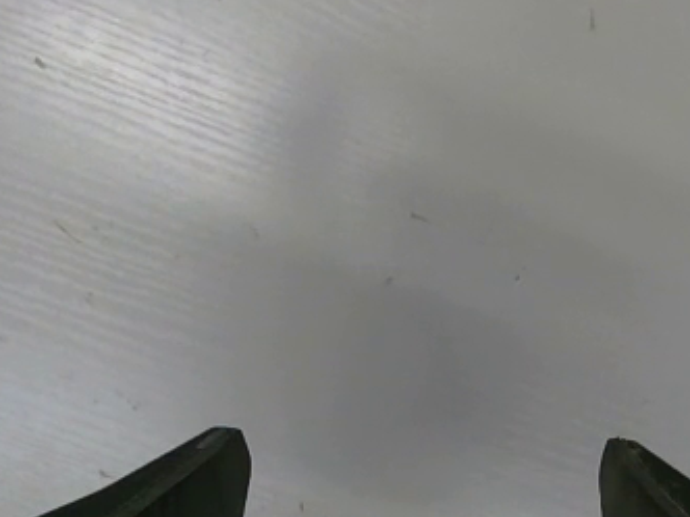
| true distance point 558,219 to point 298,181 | 100 millimeters |
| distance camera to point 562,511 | 332 millimeters |
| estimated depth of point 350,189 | 309 millimeters |
